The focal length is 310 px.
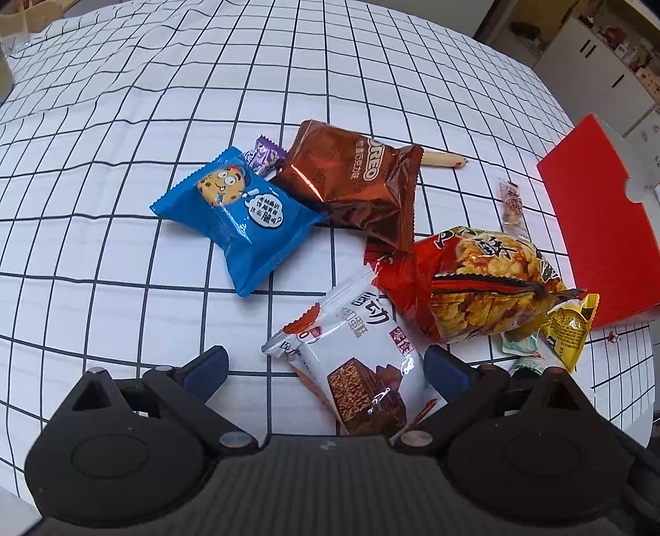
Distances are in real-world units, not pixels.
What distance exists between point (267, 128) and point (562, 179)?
30.0 cm

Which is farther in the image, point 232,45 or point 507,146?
point 507,146

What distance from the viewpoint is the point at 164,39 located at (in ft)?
0.789

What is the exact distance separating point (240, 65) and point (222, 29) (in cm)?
9.9

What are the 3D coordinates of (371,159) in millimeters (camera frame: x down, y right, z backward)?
(-65, 24, -163)

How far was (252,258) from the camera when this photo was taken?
14.8 centimetres

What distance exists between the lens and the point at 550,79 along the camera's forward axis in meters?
1.472

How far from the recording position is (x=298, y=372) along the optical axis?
152mm

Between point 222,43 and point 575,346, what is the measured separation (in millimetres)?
434

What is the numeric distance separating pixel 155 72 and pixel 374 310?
0.295 m

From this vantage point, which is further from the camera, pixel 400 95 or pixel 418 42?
pixel 418 42

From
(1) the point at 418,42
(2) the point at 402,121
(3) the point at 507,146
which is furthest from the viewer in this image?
(1) the point at 418,42

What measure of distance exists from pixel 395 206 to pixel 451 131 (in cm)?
17.3

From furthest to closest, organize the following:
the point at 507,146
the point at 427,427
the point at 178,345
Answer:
the point at 507,146 > the point at 178,345 > the point at 427,427

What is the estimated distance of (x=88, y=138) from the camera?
181 mm

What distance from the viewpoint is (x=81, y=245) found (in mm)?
154

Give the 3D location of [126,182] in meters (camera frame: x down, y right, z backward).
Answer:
(-0.066, -0.140, -0.176)

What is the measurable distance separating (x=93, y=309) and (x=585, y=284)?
397 mm

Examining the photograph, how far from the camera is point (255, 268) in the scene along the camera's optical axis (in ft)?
0.492

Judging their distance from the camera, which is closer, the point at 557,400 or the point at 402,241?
the point at 557,400

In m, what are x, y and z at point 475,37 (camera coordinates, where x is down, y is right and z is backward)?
(-2.250, 1.404, -2.010)

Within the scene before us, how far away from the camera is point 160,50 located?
9.17 inches

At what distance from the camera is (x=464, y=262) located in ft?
0.404
